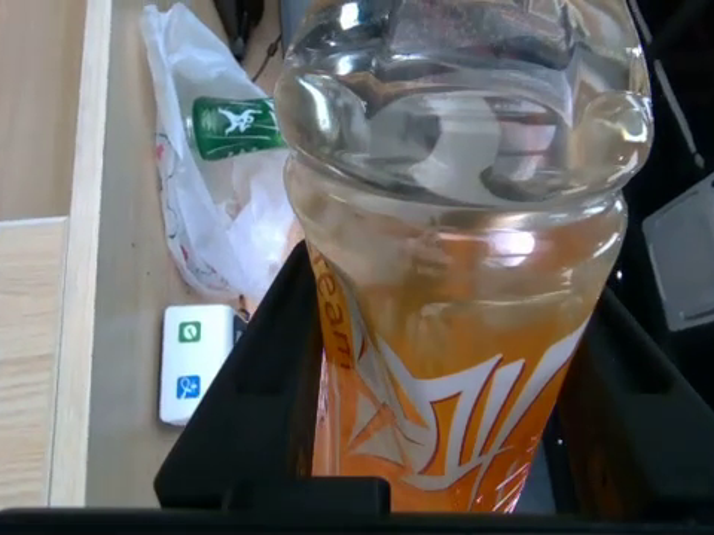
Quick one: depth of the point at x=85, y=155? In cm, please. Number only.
27.9
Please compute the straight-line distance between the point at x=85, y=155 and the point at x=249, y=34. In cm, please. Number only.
86.1
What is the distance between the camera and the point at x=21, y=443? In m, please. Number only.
0.265
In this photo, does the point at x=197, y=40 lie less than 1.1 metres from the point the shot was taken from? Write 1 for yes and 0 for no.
1
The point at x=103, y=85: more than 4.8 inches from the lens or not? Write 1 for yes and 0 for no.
1
